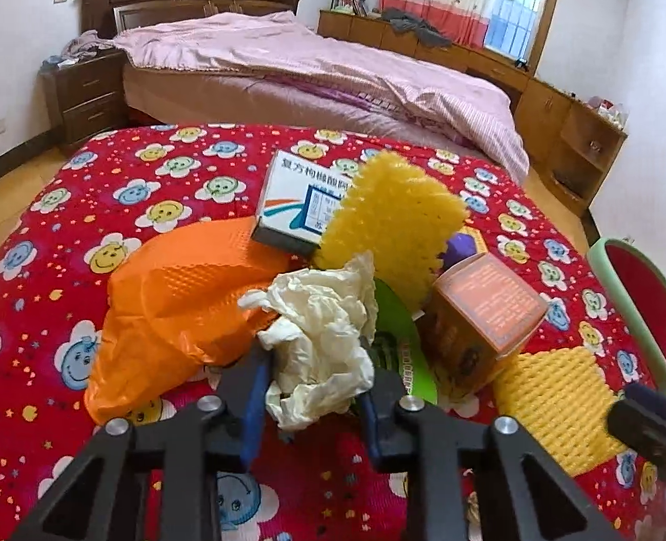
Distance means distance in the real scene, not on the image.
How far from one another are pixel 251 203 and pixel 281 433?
0.17 m

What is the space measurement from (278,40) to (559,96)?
2.37 m

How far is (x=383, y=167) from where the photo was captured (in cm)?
11.9

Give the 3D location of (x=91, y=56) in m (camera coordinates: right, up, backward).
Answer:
(-1.194, 1.074, -0.945)

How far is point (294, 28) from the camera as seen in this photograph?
75.32 inches

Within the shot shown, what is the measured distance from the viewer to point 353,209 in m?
0.13

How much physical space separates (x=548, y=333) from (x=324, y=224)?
0.18m

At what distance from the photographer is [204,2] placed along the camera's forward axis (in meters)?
1.47

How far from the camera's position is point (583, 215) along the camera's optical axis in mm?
1861

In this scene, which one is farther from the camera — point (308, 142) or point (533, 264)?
point (308, 142)

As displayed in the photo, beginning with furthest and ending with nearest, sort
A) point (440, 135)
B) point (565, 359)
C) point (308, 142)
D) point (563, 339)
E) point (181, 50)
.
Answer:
point (181, 50) → point (440, 135) → point (308, 142) → point (563, 339) → point (565, 359)

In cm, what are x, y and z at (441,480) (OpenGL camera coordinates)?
(2.4, -4.4, -5.3)

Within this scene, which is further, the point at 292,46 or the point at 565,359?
the point at 292,46

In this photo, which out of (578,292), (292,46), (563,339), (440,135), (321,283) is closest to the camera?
(321,283)

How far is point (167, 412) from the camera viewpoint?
11.5 cm

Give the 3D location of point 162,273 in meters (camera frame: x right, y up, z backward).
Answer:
(-0.075, -0.001, -0.124)

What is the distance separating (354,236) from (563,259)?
0.878 ft

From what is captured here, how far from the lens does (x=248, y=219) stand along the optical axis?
0.594 feet

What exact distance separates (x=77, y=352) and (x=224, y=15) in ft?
7.80

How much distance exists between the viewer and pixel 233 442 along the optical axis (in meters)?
0.07

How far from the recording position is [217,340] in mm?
129

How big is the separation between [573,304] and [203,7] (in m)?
2.50

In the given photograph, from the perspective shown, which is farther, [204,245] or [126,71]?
[126,71]
